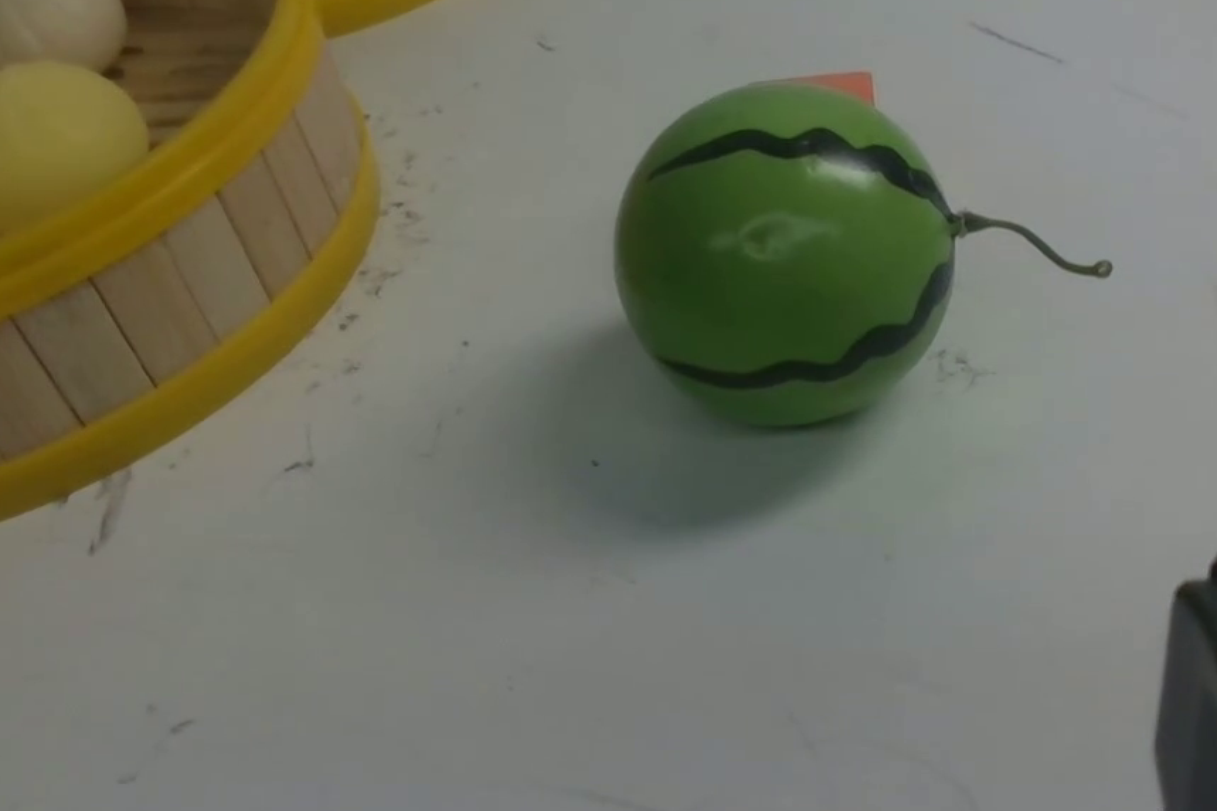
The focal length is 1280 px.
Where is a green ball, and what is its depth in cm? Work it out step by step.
Pixel: (785, 240)
Edge pixels: (664, 132), (904, 372)
Span in the image = √((904 - 664)² + (372 - 132)²) = 339 px
Physical span ≈ 7.2 cm
Distance from the camera = focal length × physical span / span in the image = 1280 × 7.2 / 339 = 27.2 cm
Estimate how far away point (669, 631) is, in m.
0.264
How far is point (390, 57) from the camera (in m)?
0.458
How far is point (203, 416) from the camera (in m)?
0.328
